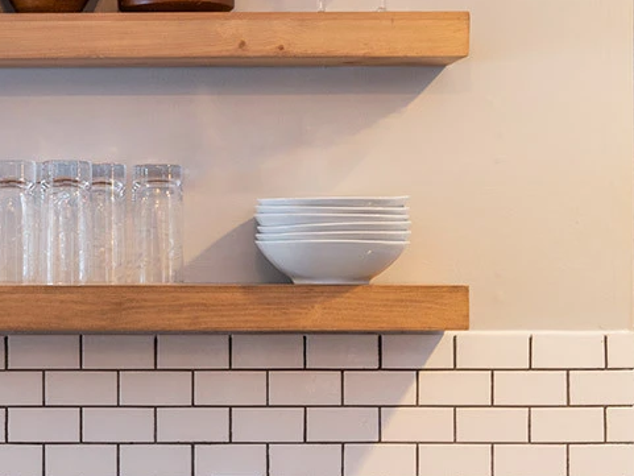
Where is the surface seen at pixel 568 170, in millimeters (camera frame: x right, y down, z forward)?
(351, -94, 1810)

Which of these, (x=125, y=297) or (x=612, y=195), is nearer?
(x=125, y=297)

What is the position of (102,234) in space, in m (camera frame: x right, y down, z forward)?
(-0.29, -0.01, 1.63)

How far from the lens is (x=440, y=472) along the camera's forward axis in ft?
5.76

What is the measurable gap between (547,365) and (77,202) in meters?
0.71

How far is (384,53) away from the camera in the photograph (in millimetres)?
1639

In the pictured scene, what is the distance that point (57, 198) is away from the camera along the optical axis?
162cm

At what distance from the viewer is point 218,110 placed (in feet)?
5.70

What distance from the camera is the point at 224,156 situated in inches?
68.4

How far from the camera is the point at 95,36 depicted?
5.17 ft

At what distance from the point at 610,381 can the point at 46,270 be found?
2.67 feet

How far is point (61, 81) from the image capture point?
1703 mm

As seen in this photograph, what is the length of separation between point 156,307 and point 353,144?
15.9 inches

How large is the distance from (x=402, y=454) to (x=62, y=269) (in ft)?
1.81

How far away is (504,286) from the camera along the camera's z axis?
5.86 feet

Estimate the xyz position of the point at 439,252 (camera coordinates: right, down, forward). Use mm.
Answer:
(171, 22, 1776)

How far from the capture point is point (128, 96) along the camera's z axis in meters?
1.72

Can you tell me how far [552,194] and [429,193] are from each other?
18cm

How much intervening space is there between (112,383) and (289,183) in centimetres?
38
